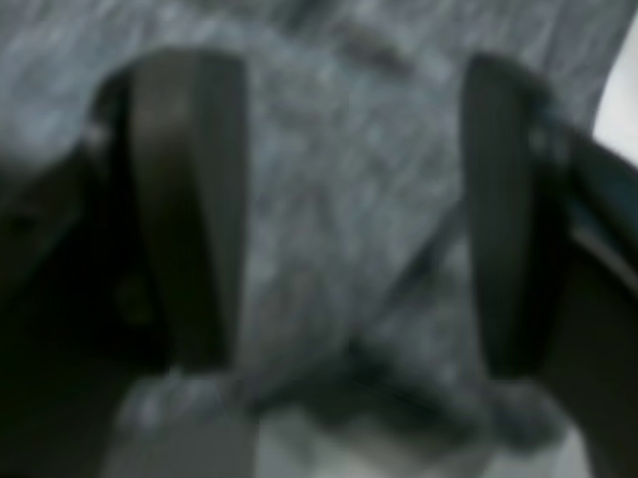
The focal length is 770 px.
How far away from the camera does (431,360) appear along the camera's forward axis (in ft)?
0.55

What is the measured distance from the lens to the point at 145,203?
0.09 metres

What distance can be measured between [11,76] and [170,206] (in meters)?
0.09

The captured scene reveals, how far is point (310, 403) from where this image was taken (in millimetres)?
169

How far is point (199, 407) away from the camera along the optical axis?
0.540ft

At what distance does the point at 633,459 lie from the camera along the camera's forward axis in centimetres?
7.9

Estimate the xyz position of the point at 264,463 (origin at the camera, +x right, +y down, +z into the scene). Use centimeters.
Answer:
(-1.1, 4.6, 16.6)

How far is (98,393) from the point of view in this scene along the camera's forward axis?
0.296ft

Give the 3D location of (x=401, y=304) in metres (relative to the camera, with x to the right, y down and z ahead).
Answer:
(0.018, 0.014, 0.167)

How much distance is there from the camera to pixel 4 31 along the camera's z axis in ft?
0.53

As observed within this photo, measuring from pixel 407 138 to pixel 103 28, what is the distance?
0.07 metres

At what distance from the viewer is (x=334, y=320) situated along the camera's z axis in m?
0.16

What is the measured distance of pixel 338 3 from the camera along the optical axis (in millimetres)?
183

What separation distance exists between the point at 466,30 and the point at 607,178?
0.373 feet

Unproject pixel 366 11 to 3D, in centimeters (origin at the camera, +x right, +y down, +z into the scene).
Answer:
(1.2, -5.6, 18.4)
